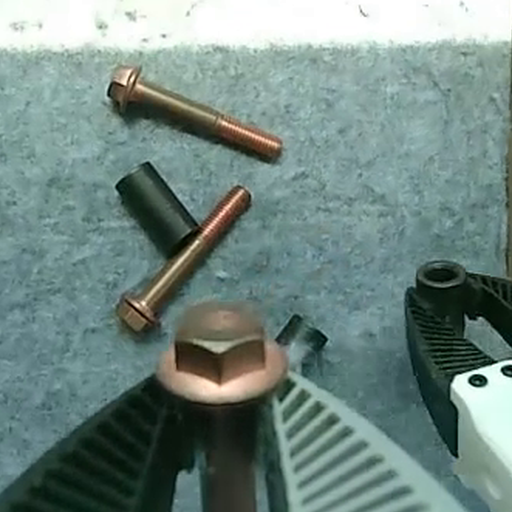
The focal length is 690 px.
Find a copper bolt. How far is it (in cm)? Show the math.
Pixel: (127, 87)
Opposite edges: (110, 82), (280, 139)
Size in the image = √((280 − 110)² + (139 − 82)²) = 179 px
Real size ≈ 7.4 cm
Distance = focal length × real size / size in the image = 690 × 7.4 / 179 = 28.5 cm
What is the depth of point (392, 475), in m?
0.09
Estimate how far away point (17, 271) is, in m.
0.29
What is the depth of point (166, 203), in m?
0.28
